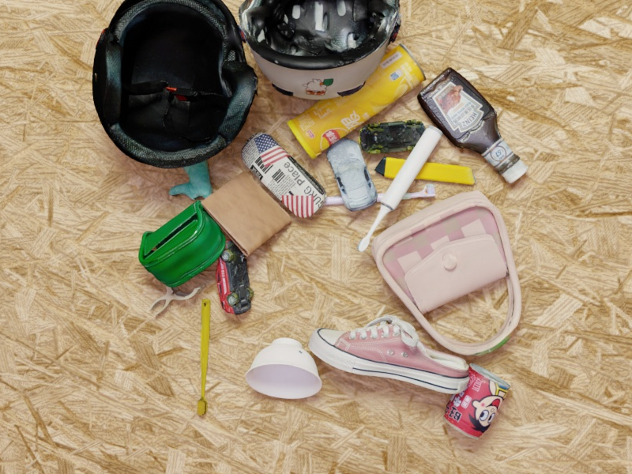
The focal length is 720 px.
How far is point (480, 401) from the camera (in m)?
1.048
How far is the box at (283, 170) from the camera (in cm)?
115.6
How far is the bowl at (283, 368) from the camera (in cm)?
113.2
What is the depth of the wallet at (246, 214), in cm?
115.0
